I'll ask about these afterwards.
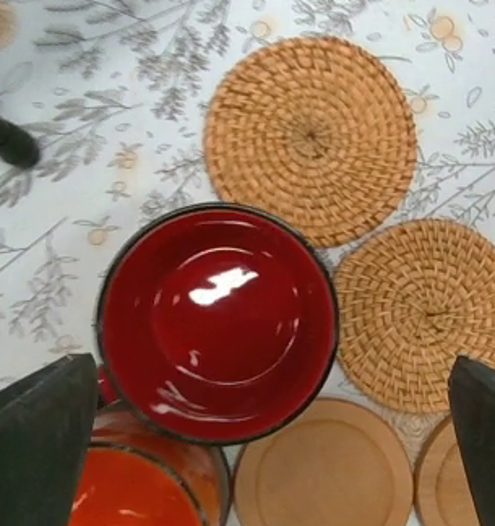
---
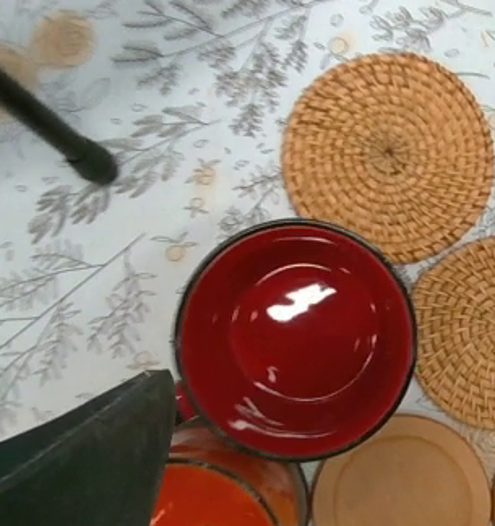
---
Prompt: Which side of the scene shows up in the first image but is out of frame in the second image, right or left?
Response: Right.

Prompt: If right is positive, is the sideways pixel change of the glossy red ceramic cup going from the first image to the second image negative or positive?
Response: Positive.

